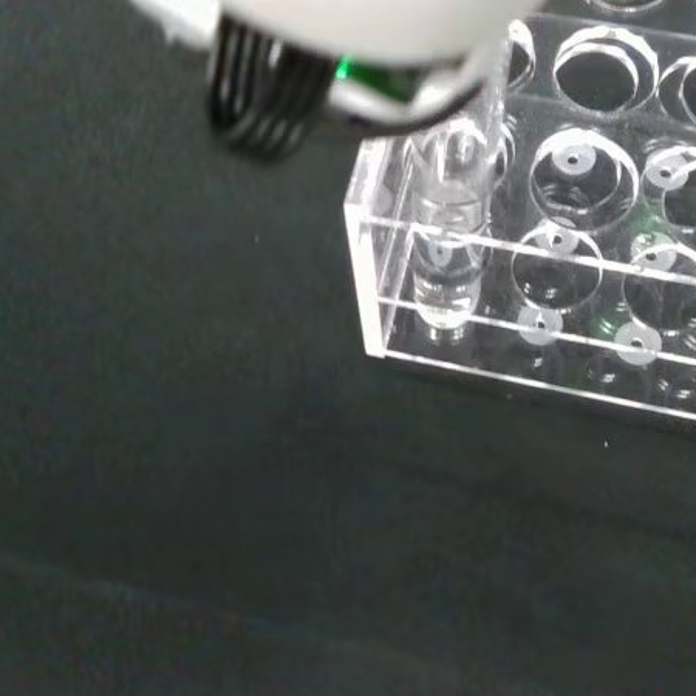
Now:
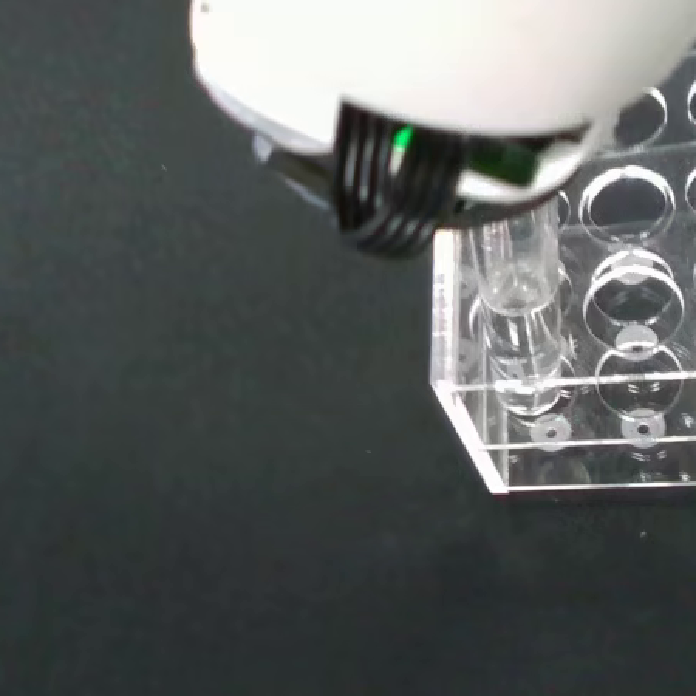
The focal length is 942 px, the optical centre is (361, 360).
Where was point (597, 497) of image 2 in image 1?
[467, 382]
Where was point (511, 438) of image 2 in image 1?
[404, 294]
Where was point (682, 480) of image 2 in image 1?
[560, 385]
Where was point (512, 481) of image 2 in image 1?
[391, 345]
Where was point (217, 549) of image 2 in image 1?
[56, 334]
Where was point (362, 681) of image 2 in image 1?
[180, 506]
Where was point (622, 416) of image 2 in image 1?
[527, 302]
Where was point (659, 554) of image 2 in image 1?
[517, 452]
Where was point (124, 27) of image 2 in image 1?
out of view
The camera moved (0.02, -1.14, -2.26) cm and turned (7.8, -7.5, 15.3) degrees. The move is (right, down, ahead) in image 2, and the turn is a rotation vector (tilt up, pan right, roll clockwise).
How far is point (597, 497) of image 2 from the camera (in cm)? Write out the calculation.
In image 1: (467, 382)
Lens distortion: small
Without the rotation = (467, 382) rotated by (-7.8, 7.5, -15.3) degrees = (615, 465)
Shift in y = 465 - 497 = -32 px
Pixels from centre = 465 - 360 = 105 px
Depth = (focal length * move down - pixels from centre * move ahead) / shift = (942 * (-1.14) - 105 * (-2.26)) / (-32) = (-1073.88 - (-237.3)) / (-32) = -836.58 / (-32) = 26.1 cm
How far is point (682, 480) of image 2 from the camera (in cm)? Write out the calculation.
In image 1: (560, 385)
Lens distortion: small
Without the rotation = (560, 385) rotated by (-7.8, 7.5, -15.3) degrees = (711, 443)
Shift in y = 443 - 480 = -37 px
Pixels from centre = 443 - 360 = 83 px
Depth = (focal length * move down - pixels from centre * move ahead) / shift = (942 * (-1.14) - 83 * (-2.26)) / (-37) = (-1073.88 - (-187.58)) / (-37) = -886.3 / (-37) = 24.0 cm
